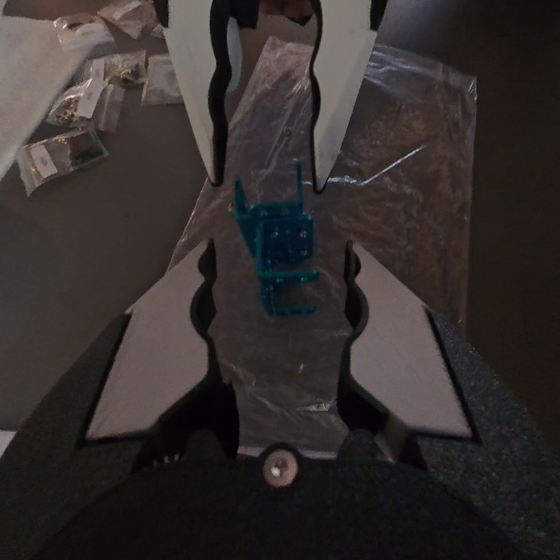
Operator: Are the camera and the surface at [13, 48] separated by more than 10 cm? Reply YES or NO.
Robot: YES.
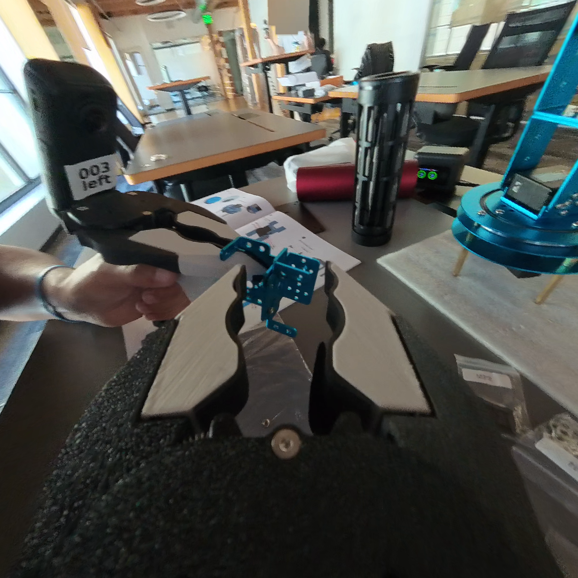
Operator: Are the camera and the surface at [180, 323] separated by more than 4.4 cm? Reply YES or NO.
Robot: YES.
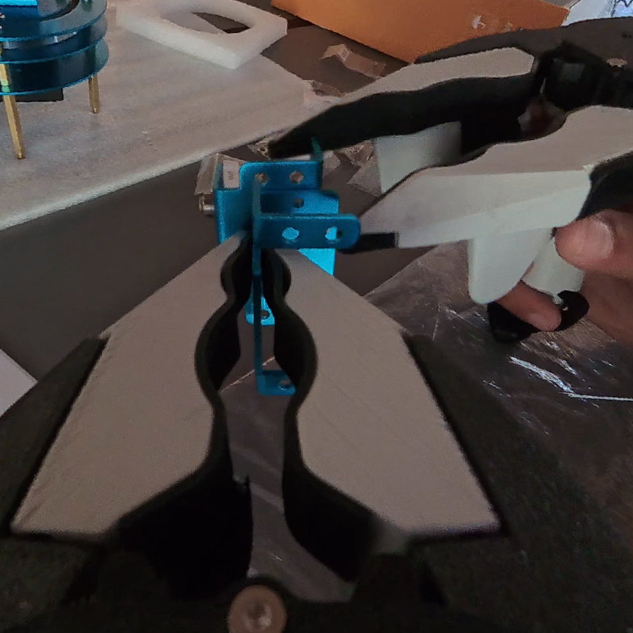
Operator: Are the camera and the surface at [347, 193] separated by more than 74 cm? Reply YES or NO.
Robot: NO.
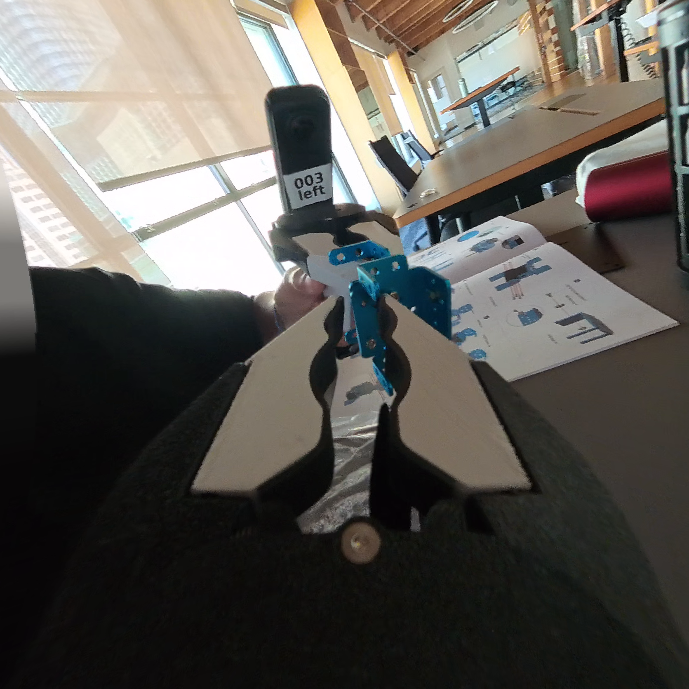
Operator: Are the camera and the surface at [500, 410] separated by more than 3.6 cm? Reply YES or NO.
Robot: YES.
